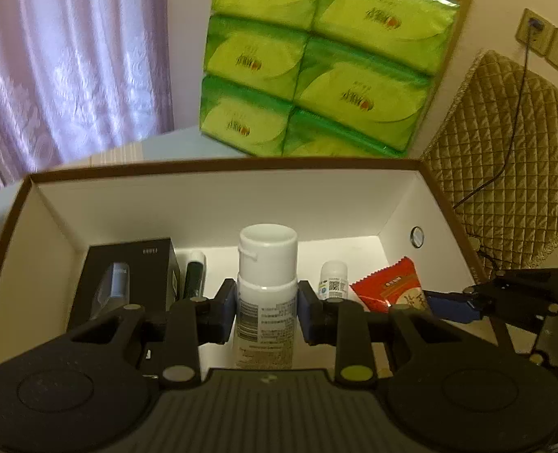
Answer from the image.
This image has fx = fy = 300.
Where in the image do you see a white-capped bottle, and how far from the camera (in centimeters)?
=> <267, 278>, 12.2 centimetres
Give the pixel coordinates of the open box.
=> <205, 205>
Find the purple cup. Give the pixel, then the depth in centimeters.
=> Can't see any purple cup
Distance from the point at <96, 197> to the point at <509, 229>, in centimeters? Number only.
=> 77.2
